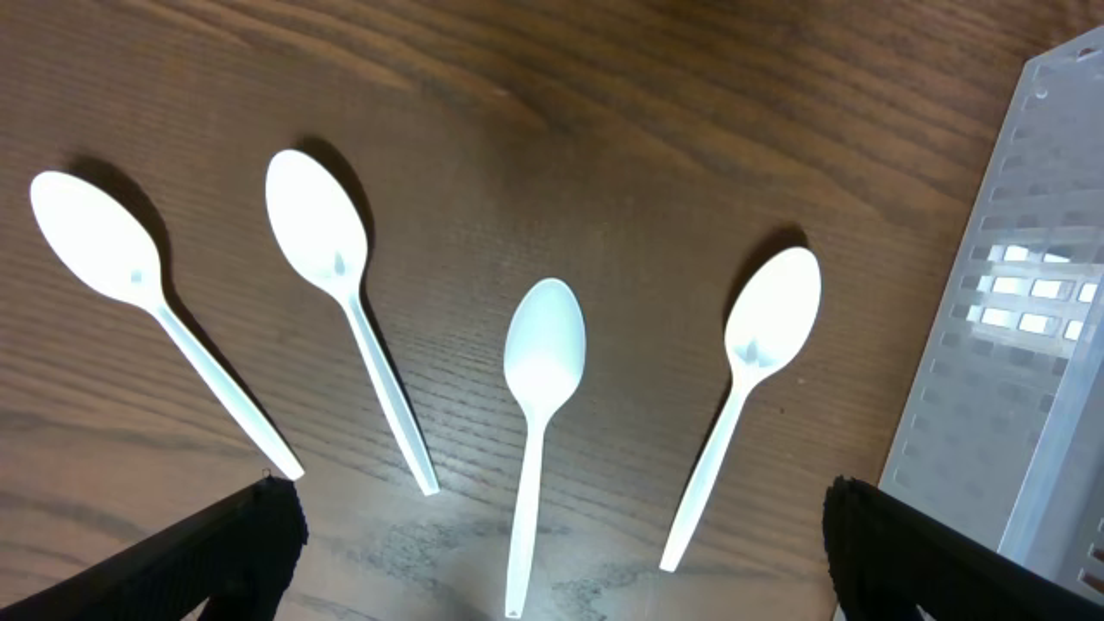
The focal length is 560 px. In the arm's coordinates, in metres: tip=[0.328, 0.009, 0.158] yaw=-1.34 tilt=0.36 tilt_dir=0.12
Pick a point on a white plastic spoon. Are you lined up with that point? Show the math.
White plastic spoon: at (545, 338)
Where the gripper would land: (539, 349)
Error right in the picture ≈ 0.002 m
Error up in the picture ≈ 0.005 m
Picture right, in the arm's axes = (cos(yaw), sin(yaw)) = (cos(-1.34), sin(-1.34)) = (0.229, -0.973)
Picture up, in the arm's axes = (-sin(yaw), cos(yaw)) = (0.973, 0.229)
Move = error right × picture right + error up × picture up = 0.002 × (0.229, -0.973) + 0.005 × (0.973, 0.229) = (0.005, -0.001) m
Goal = tip + move = (0.328, 0.009) + (0.005, -0.001) = (0.333, 0.008) m
Length of the move = √(0.005² + (-0.001)²) = 0.005 m
Lined up (within 0.02 m)? 0.005 < 0.02, so yes
